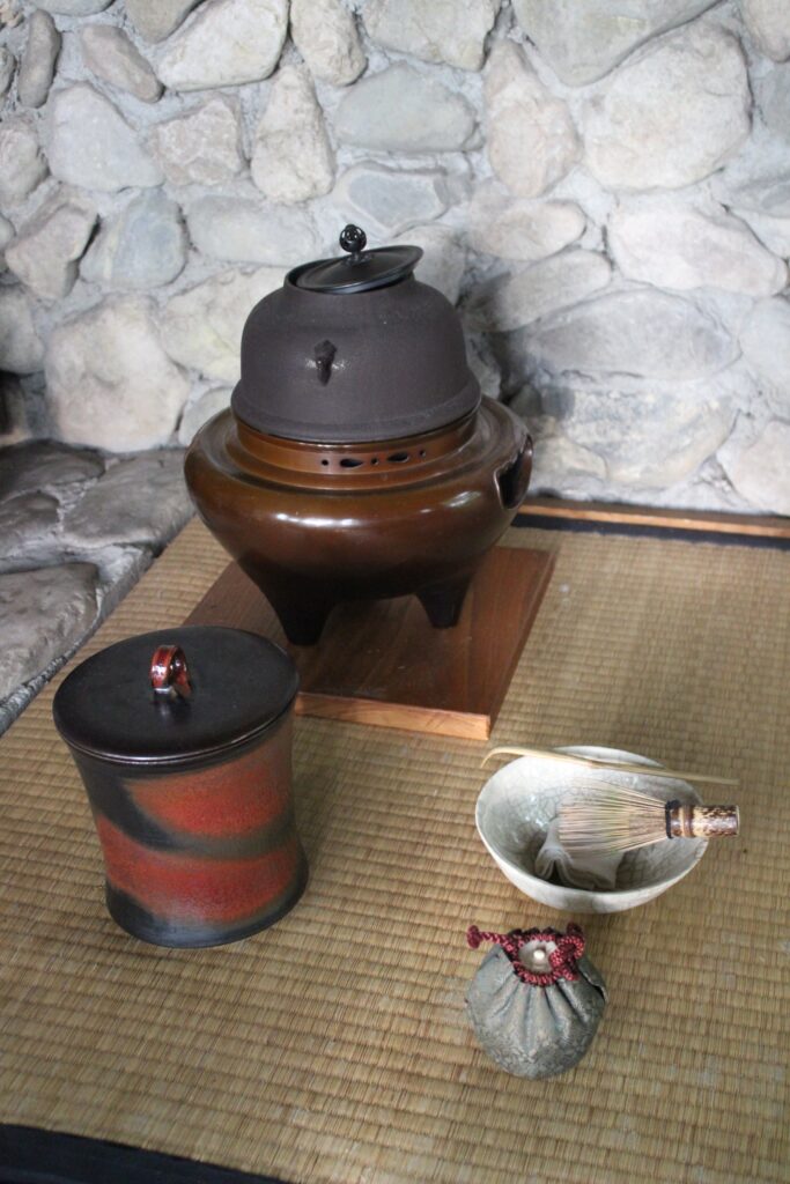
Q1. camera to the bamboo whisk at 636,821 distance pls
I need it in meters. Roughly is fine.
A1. 1.05 meters.

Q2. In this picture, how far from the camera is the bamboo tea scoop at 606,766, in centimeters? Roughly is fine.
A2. 109 centimeters.

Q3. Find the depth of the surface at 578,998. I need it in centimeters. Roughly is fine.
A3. 96 centimeters.

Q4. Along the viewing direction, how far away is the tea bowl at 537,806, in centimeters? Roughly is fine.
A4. 110 centimeters.

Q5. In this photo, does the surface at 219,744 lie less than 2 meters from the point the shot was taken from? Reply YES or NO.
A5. YES.

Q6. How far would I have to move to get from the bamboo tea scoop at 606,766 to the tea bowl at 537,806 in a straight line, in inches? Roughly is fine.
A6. 2 inches.

